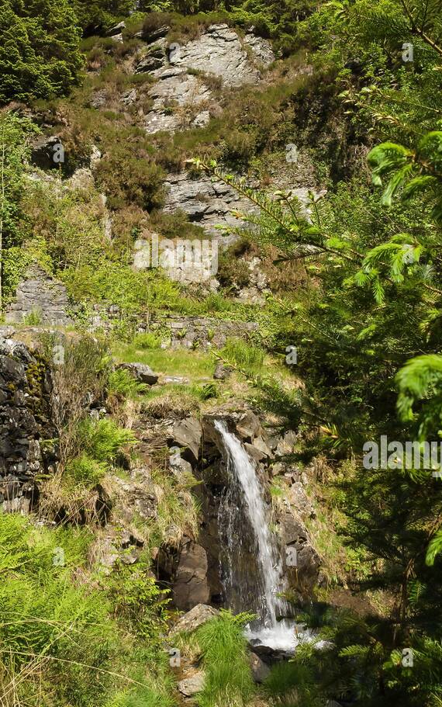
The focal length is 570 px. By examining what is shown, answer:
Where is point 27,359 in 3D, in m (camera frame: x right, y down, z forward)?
(-2.57, 0.08, 7.42)

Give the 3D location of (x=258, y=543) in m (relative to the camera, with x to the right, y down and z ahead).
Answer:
(0.53, 2.76, 8.80)

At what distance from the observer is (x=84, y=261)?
14.6m

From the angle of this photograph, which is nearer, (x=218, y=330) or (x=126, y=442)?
(x=126, y=442)

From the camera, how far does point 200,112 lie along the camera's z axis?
2025 cm

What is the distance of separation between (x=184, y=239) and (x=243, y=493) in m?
10.8

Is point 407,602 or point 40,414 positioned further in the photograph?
point 40,414

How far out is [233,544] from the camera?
8.61 metres

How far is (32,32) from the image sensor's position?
650 inches

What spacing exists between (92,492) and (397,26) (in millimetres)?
6294

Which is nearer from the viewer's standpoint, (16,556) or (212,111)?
(16,556)

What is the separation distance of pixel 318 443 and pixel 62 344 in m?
5.81

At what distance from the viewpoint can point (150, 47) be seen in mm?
21570

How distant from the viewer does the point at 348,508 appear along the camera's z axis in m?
3.42

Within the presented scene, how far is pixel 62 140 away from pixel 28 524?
1361cm

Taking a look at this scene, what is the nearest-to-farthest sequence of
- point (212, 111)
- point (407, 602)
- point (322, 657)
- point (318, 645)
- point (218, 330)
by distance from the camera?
point (407, 602) < point (322, 657) < point (318, 645) < point (218, 330) < point (212, 111)

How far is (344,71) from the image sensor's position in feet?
11.8

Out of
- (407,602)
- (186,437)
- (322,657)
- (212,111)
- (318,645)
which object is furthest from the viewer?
(212,111)

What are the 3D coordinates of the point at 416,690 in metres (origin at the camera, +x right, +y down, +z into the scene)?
(0.85, 1.48, 2.79)

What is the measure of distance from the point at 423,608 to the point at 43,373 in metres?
5.86

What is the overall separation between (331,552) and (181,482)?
9.47ft

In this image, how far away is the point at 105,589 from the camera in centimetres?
606

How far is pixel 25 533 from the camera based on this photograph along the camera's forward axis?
528 centimetres
